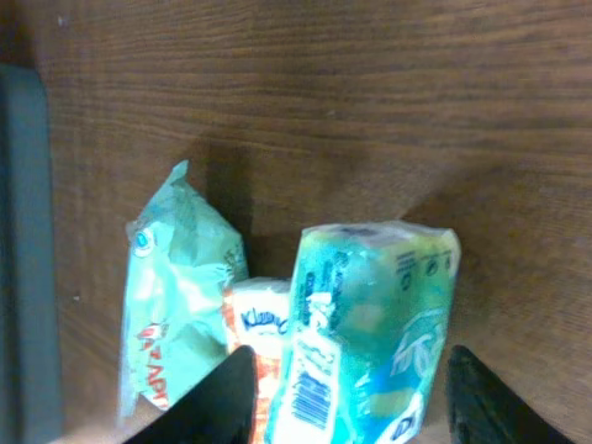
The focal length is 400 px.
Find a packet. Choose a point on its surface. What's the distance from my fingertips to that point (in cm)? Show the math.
Where the fingertips would meet: pixel (345, 367), depth: about 9.5 cm
Packet: pixel (376, 269), depth: about 9.4 cm
Forward = object depth - fingertip depth = 9.4 - 9.5 = -0.1 cm
Right of the fingertips: about 0.7 cm
Down from the fingertips: about -2.3 cm
Total distance = sqrt(forward^2 + right^2 + down^2) = sqrt((-0.1)^2 + 0.7^2 + (-2.3)^2) = 2.4 cm
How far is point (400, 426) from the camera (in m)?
0.11
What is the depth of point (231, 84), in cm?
19.4
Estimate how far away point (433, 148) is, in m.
0.14
